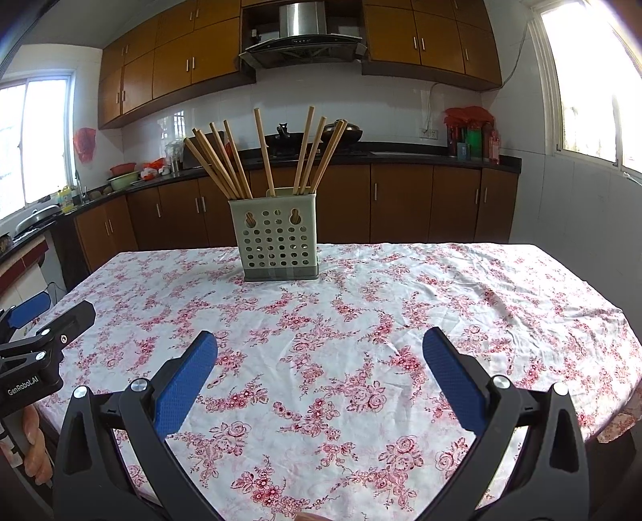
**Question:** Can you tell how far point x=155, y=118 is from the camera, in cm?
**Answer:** 175 cm

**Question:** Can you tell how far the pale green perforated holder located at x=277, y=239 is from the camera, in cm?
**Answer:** 38 cm

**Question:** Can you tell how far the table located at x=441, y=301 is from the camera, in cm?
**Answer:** 33 cm

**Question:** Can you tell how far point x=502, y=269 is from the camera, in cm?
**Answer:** 41 cm

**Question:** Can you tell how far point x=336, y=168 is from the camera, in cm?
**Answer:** 142 cm

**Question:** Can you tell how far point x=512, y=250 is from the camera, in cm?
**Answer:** 48 cm

